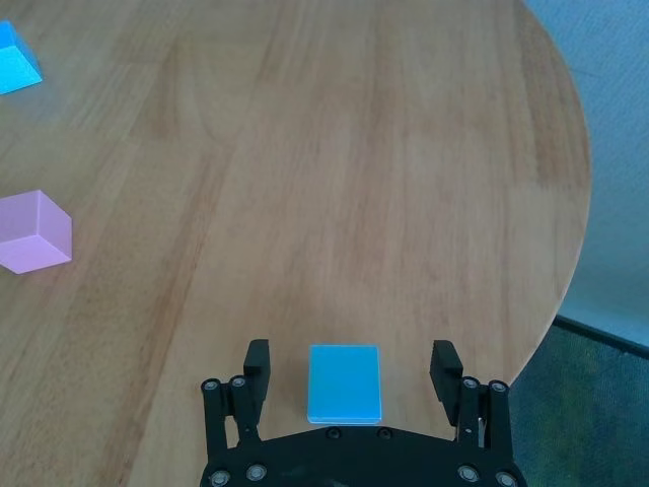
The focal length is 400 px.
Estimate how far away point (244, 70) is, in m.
0.300
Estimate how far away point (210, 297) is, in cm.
21.7
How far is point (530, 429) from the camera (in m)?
0.864
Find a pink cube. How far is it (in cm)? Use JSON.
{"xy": [37, 230], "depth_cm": 20.1}
